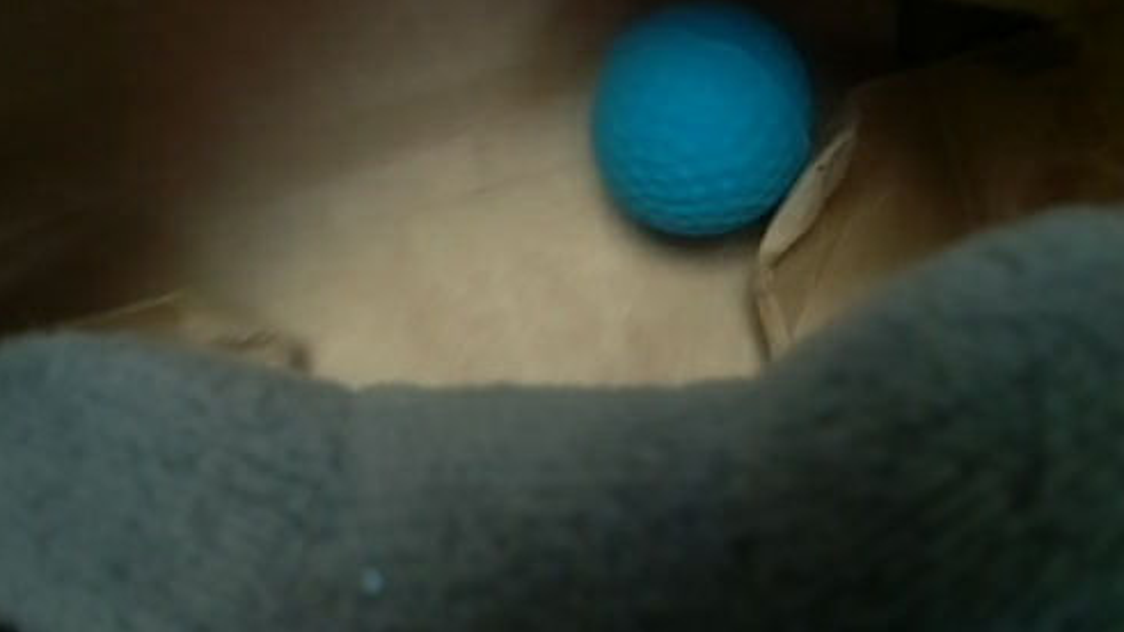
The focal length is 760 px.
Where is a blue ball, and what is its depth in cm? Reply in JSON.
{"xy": [701, 108], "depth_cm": 12.8}
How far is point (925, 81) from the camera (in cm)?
14.7
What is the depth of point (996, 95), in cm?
14.1
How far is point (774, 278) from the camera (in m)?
0.155
